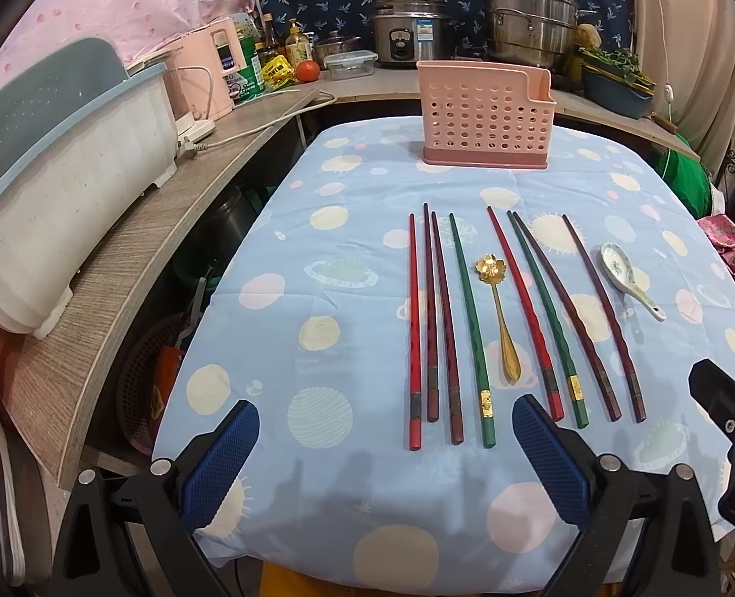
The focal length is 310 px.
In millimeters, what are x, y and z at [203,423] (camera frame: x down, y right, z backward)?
(99, -134, -212)

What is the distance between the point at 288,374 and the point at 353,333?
0.061 metres

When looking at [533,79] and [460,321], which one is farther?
[533,79]

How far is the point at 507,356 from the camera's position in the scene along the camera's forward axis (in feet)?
0.691

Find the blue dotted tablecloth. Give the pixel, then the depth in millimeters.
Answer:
(332, 223), 340 millimeters

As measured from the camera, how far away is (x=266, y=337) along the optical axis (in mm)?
255

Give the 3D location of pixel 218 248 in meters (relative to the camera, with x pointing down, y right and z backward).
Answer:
(-0.100, -0.294, -0.557)

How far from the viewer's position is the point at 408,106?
0.596 metres

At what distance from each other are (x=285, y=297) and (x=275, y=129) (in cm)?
34.0

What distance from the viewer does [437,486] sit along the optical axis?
0.539 feet

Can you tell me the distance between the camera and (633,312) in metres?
0.210

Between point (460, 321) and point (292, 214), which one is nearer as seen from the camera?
point (460, 321)

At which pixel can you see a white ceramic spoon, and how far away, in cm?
(630, 279), 22.6 cm

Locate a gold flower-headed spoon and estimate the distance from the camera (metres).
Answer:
(499, 314), 0.236 metres

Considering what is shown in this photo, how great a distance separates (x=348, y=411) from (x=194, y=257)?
0.522m

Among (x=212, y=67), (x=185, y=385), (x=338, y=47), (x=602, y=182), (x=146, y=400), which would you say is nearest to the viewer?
(x=185, y=385)

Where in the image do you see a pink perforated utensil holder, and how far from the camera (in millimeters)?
(486, 117), 330 millimeters

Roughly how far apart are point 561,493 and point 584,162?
0.517m

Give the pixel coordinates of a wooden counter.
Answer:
(105,289)

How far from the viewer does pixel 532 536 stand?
0.129 m

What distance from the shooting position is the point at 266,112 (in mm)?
504

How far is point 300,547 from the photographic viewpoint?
0.148 m
